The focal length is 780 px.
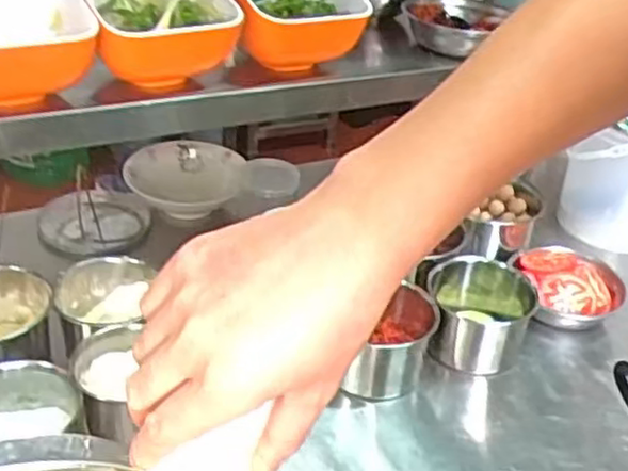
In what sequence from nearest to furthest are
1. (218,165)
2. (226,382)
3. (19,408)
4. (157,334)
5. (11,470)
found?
(226,382), (157,334), (11,470), (19,408), (218,165)

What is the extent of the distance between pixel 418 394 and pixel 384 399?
5.3cm

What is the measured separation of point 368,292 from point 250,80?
636 millimetres

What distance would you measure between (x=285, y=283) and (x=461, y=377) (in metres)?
0.641

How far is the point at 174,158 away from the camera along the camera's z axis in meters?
1.198

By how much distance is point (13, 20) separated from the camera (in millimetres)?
826

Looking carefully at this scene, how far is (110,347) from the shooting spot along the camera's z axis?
840 mm

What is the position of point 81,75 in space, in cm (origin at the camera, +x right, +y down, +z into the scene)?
(-23.3, -16.1, 78.8)

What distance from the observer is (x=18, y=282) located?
89.9 cm

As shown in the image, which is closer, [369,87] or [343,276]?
[343,276]

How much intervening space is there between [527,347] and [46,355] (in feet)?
1.910

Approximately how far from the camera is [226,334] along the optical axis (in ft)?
1.126

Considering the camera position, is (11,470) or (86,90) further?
(86,90)

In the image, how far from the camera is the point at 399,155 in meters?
0.359

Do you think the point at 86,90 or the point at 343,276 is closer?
the point at 343,276

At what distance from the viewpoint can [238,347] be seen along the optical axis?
343 mm

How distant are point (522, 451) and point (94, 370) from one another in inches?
18.60

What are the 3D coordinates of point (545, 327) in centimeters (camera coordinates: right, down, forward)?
(30.7, 12.2, 101.8)

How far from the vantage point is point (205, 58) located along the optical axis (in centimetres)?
83.8

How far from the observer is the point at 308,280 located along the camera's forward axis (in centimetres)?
34.6

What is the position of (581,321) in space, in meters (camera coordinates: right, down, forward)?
(0.353, 0.113, 1.011)

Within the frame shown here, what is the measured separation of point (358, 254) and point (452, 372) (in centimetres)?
63.9

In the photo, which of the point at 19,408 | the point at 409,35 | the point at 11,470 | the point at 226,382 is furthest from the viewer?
the point at 409,35
